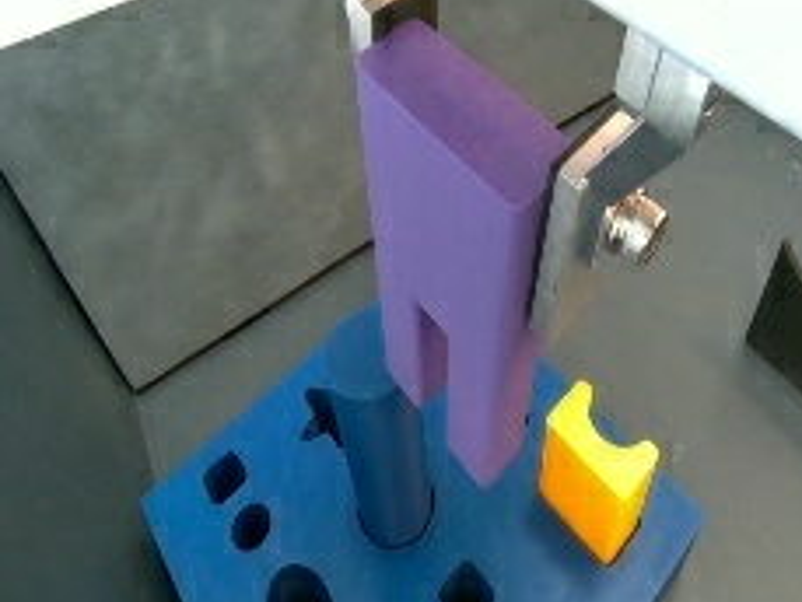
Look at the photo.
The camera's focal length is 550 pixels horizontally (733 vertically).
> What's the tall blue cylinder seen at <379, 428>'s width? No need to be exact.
about 38 millimetres
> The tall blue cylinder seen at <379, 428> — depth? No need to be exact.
about 236 millimetres
